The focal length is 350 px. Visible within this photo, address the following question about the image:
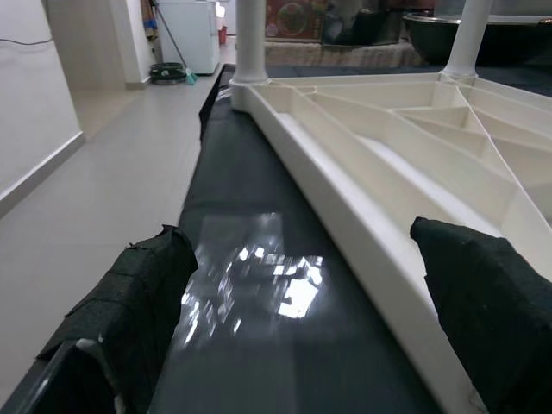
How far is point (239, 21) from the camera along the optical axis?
39.9 cm

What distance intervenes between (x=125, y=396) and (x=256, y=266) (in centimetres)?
13.3

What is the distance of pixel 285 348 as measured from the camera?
0.152 meters

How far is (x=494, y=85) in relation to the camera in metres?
0.463

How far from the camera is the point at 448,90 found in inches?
17.57

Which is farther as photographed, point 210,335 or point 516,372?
point 210,335

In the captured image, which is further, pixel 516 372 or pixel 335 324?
pixel 335 324

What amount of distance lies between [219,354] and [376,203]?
0.147 meters

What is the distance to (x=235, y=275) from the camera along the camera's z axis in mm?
192

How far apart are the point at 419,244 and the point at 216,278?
11.9 centimetres

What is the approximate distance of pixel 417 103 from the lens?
0.457 metres

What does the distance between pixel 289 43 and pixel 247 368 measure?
1.068 meters

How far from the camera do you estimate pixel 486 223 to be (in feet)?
0.731

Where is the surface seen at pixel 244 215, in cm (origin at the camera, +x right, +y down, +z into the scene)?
(-2.4, 0.4, 24.0)

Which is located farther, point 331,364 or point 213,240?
point 213,240

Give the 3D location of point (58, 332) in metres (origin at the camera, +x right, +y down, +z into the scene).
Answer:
(-0.038, 0.021, 0.061)

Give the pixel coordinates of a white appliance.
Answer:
[191,30]

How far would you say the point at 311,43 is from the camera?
1062mm
